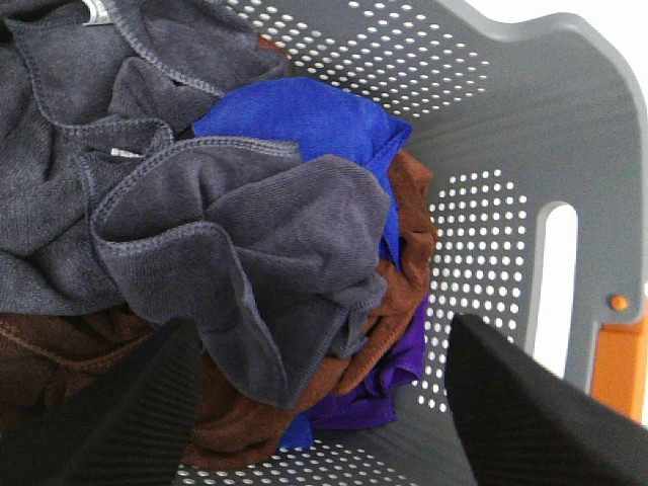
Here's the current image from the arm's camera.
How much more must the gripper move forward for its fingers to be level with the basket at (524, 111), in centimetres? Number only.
22.4

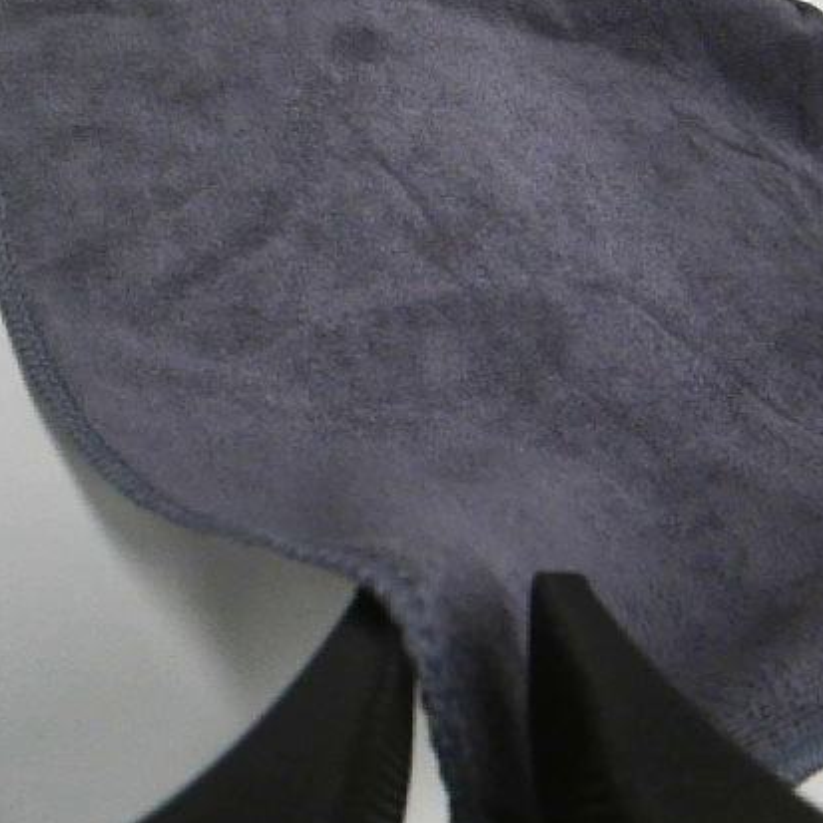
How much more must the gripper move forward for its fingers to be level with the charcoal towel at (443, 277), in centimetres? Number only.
17.6

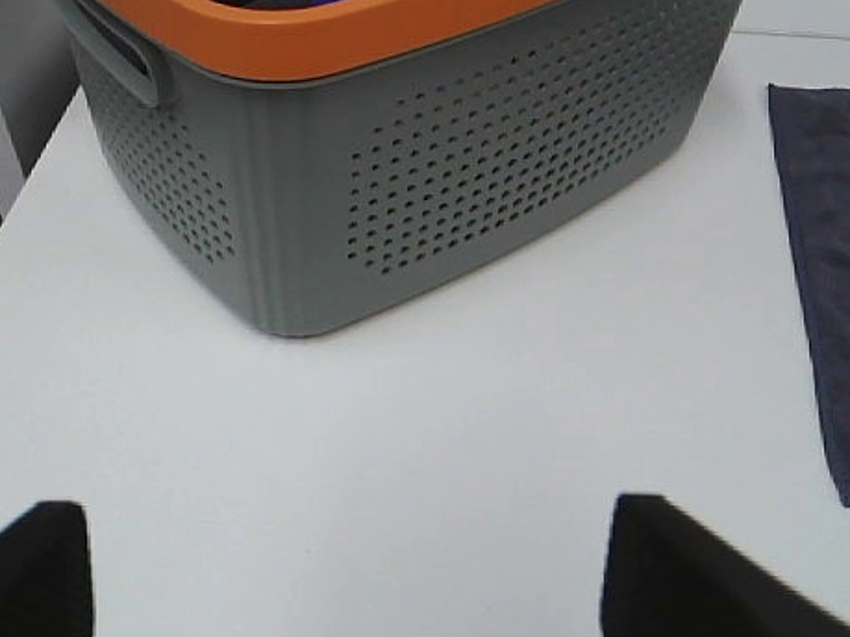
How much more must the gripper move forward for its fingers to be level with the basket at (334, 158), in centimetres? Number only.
28.3

